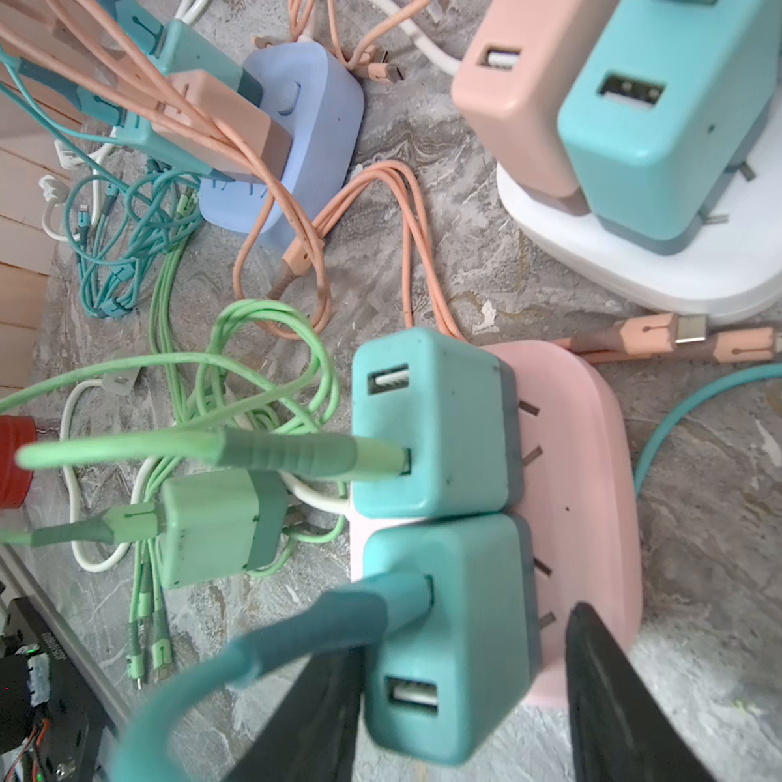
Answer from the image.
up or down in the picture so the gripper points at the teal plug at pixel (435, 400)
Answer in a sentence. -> The gripper should go up.
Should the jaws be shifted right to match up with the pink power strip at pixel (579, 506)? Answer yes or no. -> yes
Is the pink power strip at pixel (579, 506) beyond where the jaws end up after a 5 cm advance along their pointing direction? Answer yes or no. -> no
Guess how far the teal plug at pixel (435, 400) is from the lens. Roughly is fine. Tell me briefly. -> Roughly 9 cm from the viewpoint.
